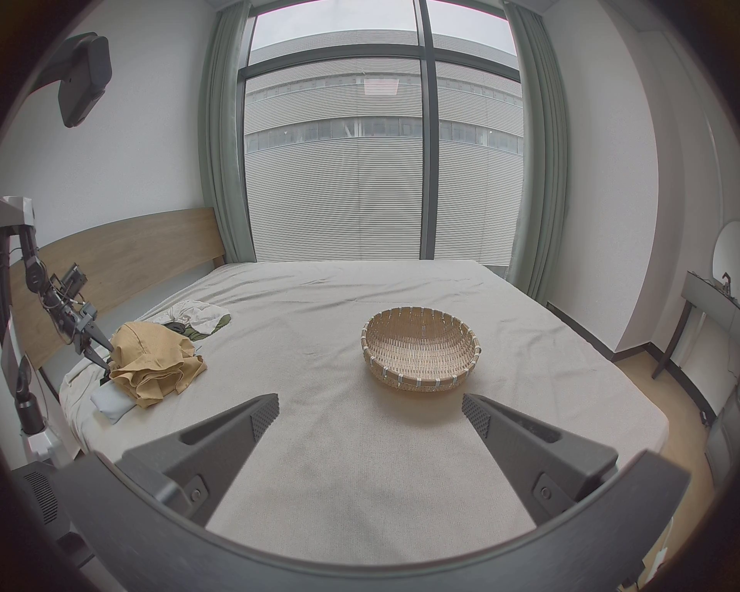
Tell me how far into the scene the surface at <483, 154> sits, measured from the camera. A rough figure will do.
The camera is 109 cm from the surface at <483, 154>.
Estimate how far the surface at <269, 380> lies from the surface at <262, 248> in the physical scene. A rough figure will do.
About 138 cm apart.
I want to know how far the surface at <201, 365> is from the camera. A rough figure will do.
Roughly 42 cm.
